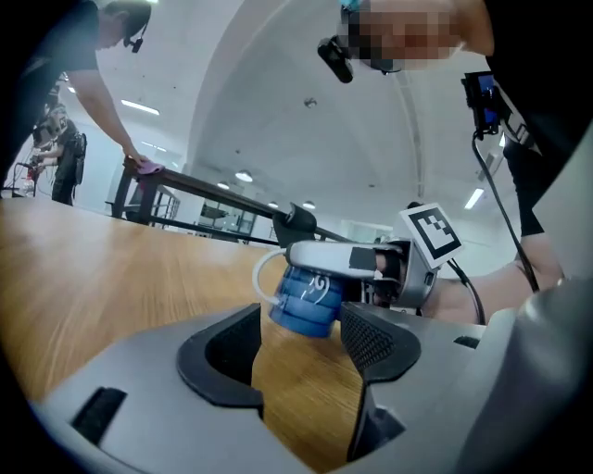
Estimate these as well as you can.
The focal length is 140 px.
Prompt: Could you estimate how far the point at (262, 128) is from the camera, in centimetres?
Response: Maybe 282.0 cm.

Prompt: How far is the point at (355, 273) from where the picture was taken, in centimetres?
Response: 11.4 cm.

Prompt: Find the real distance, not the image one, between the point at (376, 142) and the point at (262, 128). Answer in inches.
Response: It comes to 105.3 in.

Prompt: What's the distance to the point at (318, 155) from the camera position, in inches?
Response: 140.1 in, roughly.

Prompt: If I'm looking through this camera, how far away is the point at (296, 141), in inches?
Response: The depth is 124.0 in.

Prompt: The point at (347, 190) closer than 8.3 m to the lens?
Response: yep

